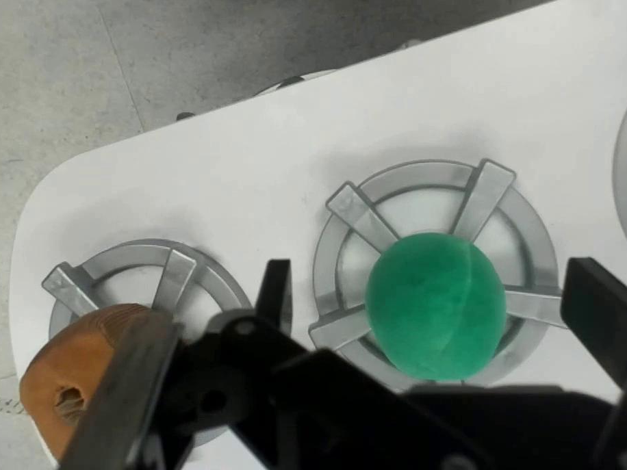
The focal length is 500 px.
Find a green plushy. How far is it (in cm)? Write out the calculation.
Position in the image: (437, 306)
Edge pixels: (365, 307), (506, 307)
Span in the image = 506 − 365 = 141 px
Real span ≈ 6.6 cm
Distance from the camera = focal length × real span ÷ span in the image = 500 × 6.6 ÷ 141 = 23.4 cm
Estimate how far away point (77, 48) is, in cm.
74.9
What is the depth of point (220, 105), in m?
0.737
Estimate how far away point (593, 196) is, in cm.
27.8
